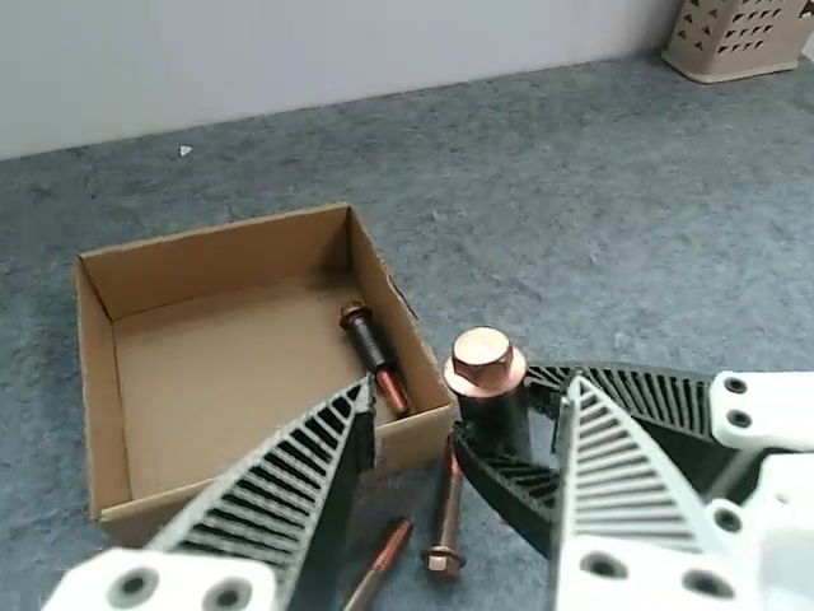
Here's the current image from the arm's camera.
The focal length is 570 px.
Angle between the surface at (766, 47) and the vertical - 3 deg
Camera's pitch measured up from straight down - 40 deg
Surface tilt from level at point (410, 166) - 0 deg
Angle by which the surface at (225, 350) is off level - 1 deg
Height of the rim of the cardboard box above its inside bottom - 5.0 cm
